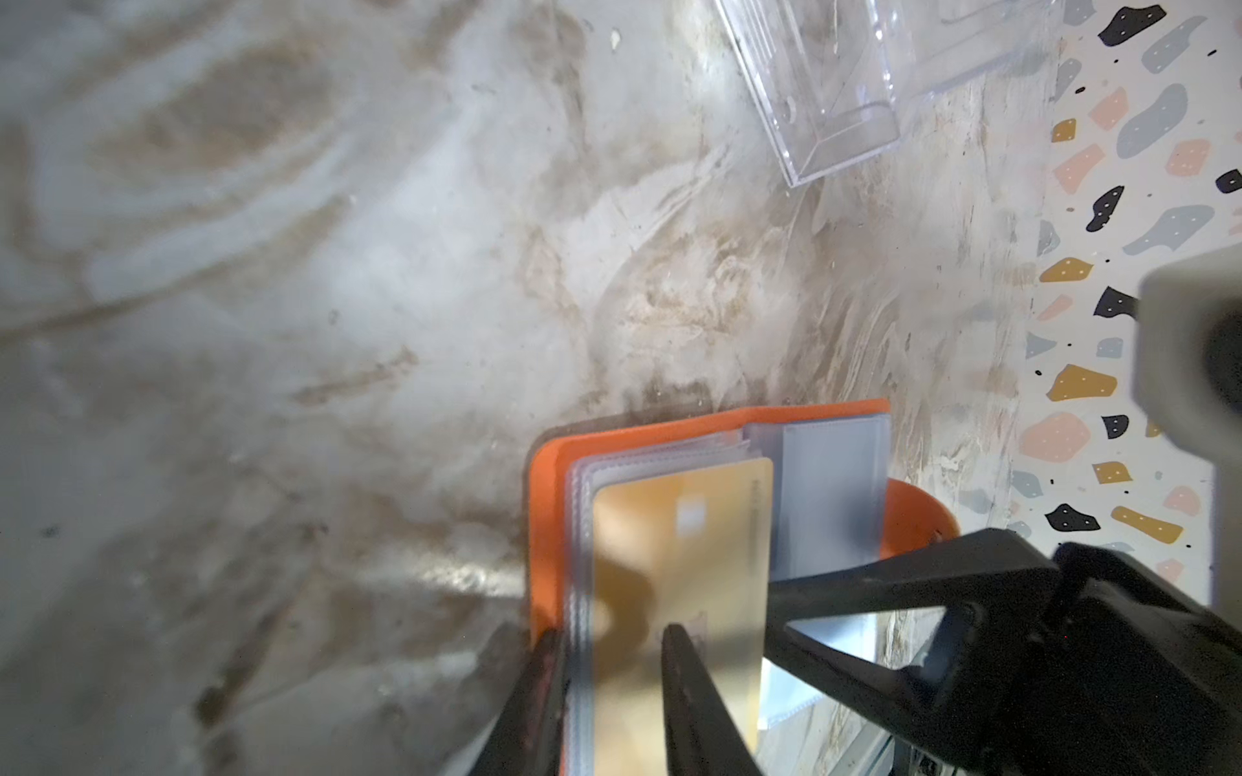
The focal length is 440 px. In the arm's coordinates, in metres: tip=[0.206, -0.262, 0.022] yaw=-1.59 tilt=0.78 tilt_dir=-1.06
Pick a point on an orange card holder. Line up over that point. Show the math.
Orange card holder: pixel (544, 524)
Spot straight below the gripper: (602, 655)
Gap right in the image: about -0.010 m
Gap up in the image: about 0.028 m
Image right, in the arm's axes = (cos(yaw), sin(yaw)) = (cos(-1.59), sin(-1.59)) = (-0.019, -1.000)
Image up, in the arm's axes = (-sin(yaw), cos(yaw)) = (1.000, -0.019)
Move = gap right * image right + gap up * image up = -0.010 * (-0.019, -1.000) + 0.028 * (1.000, -0.019) = (0.028, 0.009) m
Target = tip + move = (0.206, -0.262) + (0.028, 0.009) = (0.234, -0.253) m
Distance to move = sqrt(0.028^2 + 0.009^2) = 0.029 m
Lined up to begin with (within 0.02 m)? 0.029 >= 0.02, so no
